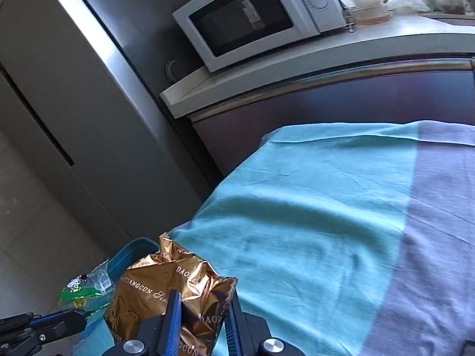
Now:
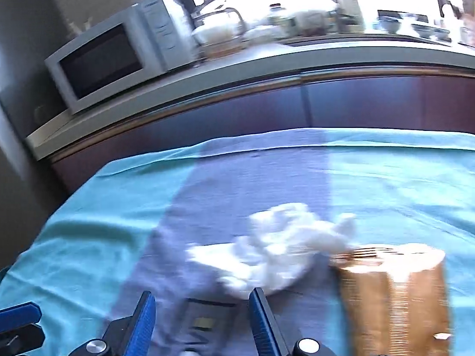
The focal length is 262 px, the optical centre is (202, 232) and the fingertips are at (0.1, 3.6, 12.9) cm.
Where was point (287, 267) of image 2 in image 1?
out of view
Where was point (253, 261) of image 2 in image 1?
out of view
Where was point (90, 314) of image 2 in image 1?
[330, 348]
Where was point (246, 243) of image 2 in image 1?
out of view
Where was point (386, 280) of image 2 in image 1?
out of view
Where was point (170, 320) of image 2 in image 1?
out of view
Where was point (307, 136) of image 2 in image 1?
out of view
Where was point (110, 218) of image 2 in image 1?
[325, 203]
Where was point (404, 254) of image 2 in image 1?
out of view
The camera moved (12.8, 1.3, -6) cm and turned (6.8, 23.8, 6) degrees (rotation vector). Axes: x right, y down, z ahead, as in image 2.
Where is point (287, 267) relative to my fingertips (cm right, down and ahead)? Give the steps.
Match in image 1: out of view, so can't triangulate
Depth ~ 16.9 cm
Right of the camera ~ 5.7 cm
Down from the camera ~ 2.3 cm
Offset = (right, down, depth) - fingertips = (5.7, 2.3, 16.9) - (0.1, 3.6, 12.9) = (5.6, -1.3, 4.0) cm
Is that point where the fingertips would close? no
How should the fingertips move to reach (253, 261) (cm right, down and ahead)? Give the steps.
Match in image 1: out of view, so can't triangulate
Depth ~ 18.3 cm
Right of the camera = (x - centre x) * depth / focal length = (253 - 202) * 18.3 / 262 = 3.6 cm
Down from the camera = (y - centre y) * depth / focal length = (261 - 232) * 18.3 / 262 = 2.0 cm
Offset = (right, down, depth) - fingertips = (3.6, 2.0, 18.3) - (0.1, 3.6, 12.9) = (3.5, -1.6, 5.4) cm
Is that point where the fingertips would close? no
